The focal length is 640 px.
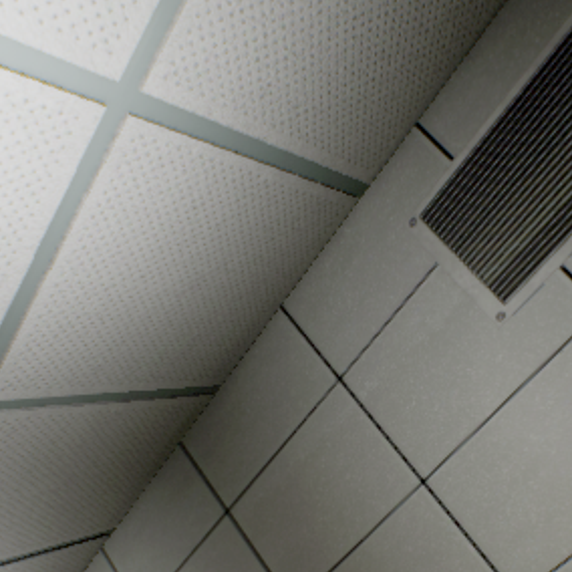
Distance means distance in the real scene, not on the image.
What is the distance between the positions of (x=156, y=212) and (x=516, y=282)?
3.48ft

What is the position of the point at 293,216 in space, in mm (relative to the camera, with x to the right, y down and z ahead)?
(36, -203, 2169)

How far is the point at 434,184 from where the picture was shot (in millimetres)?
2168

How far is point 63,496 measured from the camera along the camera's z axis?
8.39 ft

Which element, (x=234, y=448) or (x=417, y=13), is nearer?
(x=417, y=13)

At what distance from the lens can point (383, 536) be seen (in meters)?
2.17

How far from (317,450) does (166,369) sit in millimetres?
621

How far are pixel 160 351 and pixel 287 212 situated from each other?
25.0 inches

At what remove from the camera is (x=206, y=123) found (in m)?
1.74

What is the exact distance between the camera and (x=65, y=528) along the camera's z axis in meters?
2.75

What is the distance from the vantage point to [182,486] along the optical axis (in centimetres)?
282

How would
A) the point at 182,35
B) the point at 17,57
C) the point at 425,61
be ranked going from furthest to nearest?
the point at 425,61 → the point at 182,35 → the point at 17,57

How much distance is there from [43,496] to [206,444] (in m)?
0.65

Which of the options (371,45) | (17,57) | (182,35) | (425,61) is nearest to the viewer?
(17,57)

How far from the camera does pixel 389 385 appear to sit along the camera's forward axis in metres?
2.21

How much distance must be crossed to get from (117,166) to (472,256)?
1065mm

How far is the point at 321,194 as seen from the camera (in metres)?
2.17

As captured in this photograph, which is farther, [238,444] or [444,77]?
[238,444]

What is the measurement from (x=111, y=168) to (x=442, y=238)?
1025 mm

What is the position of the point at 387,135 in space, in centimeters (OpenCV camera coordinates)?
(34, -46, 216)

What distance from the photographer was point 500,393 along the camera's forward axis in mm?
1950

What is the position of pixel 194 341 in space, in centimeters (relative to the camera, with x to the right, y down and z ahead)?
(-31, 21, 234)

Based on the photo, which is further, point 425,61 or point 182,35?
point 425,61
